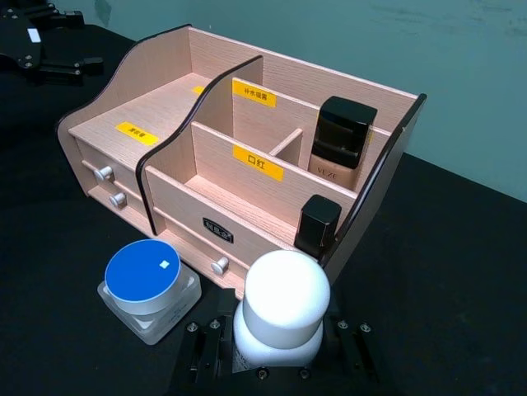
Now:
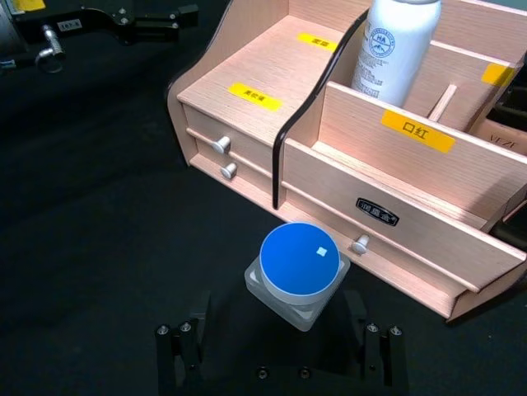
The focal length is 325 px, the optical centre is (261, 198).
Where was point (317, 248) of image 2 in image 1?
[161, 261]
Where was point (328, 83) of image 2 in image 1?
[192, 123]
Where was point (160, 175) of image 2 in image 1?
[57, 203]
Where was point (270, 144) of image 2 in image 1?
[134, 171]
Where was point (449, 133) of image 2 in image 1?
[278, 163]
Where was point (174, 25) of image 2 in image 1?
[77, 72]
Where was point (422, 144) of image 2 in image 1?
[263, 174]
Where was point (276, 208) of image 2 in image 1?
[155, 234]
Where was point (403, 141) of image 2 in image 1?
[250, 172]
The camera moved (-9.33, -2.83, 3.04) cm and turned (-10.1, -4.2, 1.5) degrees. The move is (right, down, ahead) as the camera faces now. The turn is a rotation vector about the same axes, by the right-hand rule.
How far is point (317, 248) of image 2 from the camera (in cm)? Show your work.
Same point in image 1: (161, 261)
Lens distortion: small
Without the rotation = (161, 261) rotated by (10.1, 4.2, -1.5) degrees = (189, 204)
Shift in x = 189 − 317 = -128 px
Pixels from centre = 189 − 261 = -72 px
Depth = (focal length × move right − pixels from centre × move ahead) ÷ shift = (325 × (-9.33) − (-72) × 3.04) ÷ (-128) = (-3032.25 − (-218.88)) ÷ (-128) = -2813.37 ÷ (-128) = 22.0 cm
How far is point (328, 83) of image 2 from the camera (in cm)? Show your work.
Same point in image 1: (192, 123)
Lens distortion: small
Without the rotation = (192, 123) rotated by (10.1, 4.2, -1.5) degrees = (211, 63)
Shift in x = 211 − 328 = -117 px
Pixels from centre = 211 − 261 = -50 px
Depth = (focal length × move right − pixels from centre × move ahead) ÷ shift = (325 × (-9.33) − (-50) × 3.04) ÷ (-117) = (-3032.25 − (-152)) ÷ (-117) = -2880.25 ÷ (-117) = 24.6 cm
